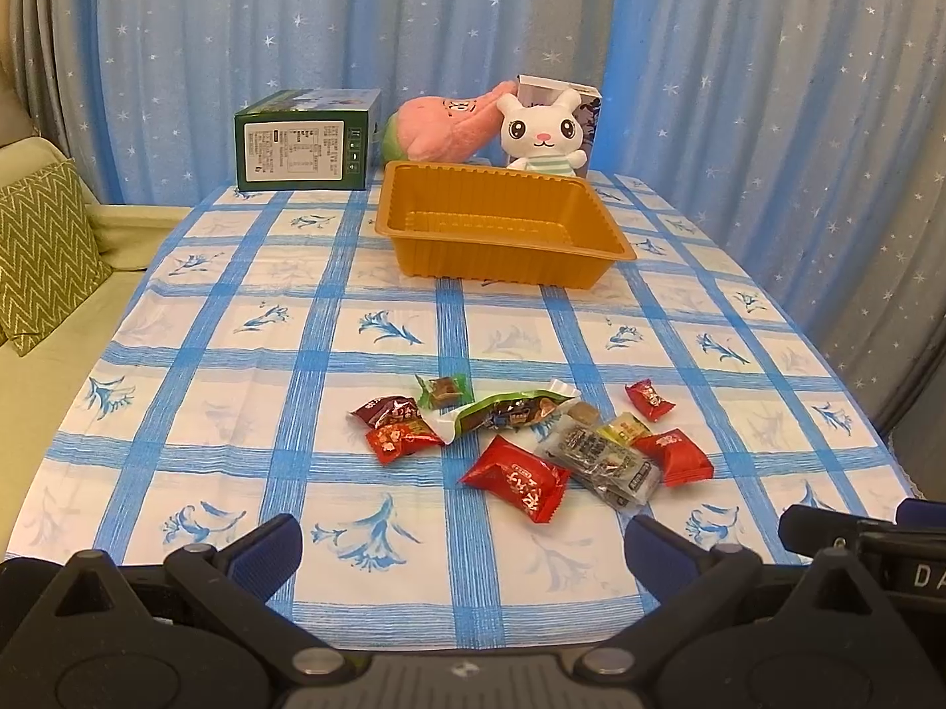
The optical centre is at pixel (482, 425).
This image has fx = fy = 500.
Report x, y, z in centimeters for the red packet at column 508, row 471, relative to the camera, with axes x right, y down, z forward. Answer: (2.8, 4.6, 31.1)
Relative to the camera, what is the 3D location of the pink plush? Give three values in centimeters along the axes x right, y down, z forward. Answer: (-5.2, -42.5, 69.3)
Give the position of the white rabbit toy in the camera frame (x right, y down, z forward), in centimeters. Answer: (11.4, -38.0, 64.9)
